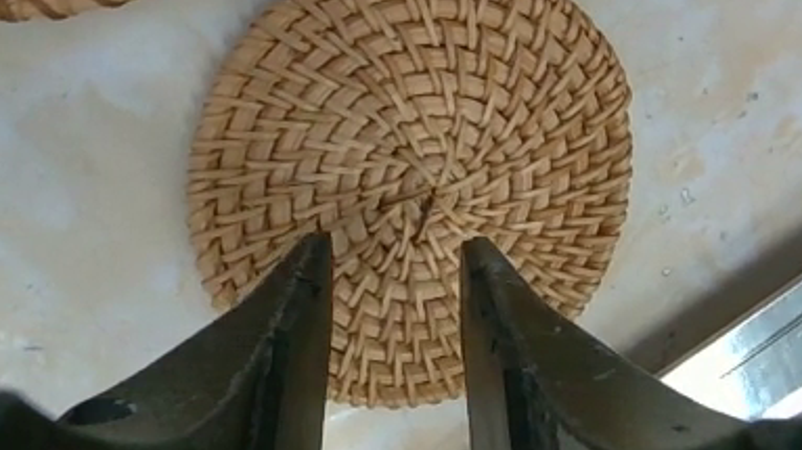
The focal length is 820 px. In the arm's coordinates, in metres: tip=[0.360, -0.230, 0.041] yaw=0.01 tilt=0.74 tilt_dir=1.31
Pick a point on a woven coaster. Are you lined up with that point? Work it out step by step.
Woven coaster: at (426, 101)
Spot straight below the gripper: (373, 230)
Gap right in the image ≈ 0.011 m
Gap up in the image ≈ 0.026 m
Image right, in the arm's axes = (cos(yaw), sin(yaw)) = (cos(0.01), sin(0.01)) = (1.000, 0.010)
Image up, in the arm's axes = (-sin(yaw), cos(yaw)) = (-0.010, 1.000)
Move = gap right · image right + gap up · image up = 0.011 · (1.000, 0.010) + 0.026 · (-0.010, 1.000) = (0.011, 0.026) m
New position = tip + move = (0.360, -0.230) + (0.011, 0.026) = (0.371, -0.204) m
Distance to move = √(0.011² + 0.026²) = 0.028 m
Lined up (within 0.02 m)? 0.028 ≥ 0.02, so no
